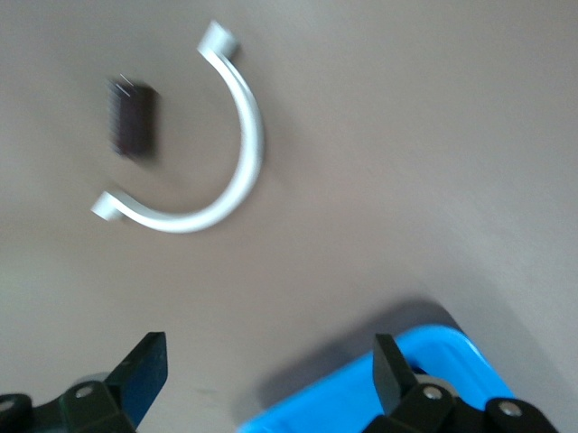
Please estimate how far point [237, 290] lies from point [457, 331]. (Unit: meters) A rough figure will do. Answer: 0.21 meters
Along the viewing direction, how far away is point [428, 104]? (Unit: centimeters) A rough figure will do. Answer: 27 centimeters
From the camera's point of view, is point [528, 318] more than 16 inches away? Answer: no
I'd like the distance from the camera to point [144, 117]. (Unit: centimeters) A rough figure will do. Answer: 30 centimeters
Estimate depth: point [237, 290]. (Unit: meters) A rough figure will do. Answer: 0.35 meters
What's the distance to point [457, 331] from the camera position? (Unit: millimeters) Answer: 321 millimeters
